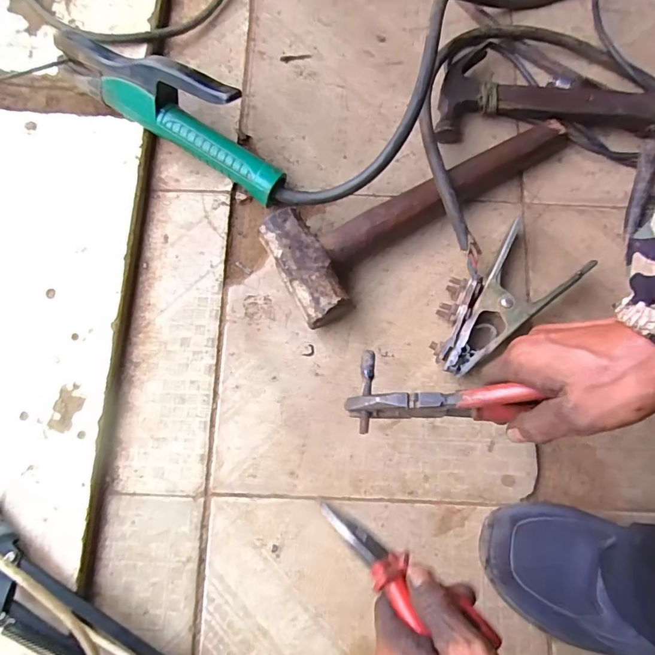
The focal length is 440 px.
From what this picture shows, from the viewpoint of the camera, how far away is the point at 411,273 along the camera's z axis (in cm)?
44.4

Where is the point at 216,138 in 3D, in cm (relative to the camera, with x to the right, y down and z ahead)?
(-10.9, -18.6, 43.6)

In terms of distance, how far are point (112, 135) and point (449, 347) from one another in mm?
406

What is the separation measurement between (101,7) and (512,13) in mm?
472

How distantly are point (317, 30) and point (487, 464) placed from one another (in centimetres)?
50.2

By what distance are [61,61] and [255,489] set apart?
463mm

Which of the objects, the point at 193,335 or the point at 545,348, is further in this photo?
the point at 193,335

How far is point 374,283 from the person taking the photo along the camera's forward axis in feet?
1.447

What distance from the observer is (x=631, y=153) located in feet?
1.554

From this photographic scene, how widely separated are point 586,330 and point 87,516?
42.2cm

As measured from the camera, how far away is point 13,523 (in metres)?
0.381

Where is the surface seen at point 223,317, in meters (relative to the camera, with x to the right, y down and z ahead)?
(-0.102, -0.010, 0.434)

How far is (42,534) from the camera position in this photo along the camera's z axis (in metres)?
0.380

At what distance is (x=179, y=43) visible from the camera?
50.9 centimetres

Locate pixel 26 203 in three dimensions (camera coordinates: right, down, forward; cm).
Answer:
(-30.8, -12.7, 45.4)

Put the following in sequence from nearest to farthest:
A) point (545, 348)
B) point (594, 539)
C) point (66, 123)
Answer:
point (545, 348) < point (594, 539) < point (66, 123)

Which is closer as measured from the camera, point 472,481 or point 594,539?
point 594,539

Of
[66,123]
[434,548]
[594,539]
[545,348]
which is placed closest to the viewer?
[545,348]

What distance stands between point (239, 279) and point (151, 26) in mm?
311

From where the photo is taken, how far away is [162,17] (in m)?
0.507

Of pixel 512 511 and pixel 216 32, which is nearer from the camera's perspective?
pixel 512 511

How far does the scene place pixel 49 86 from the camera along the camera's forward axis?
0.484m

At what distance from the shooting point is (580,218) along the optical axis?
46.2 centimetres
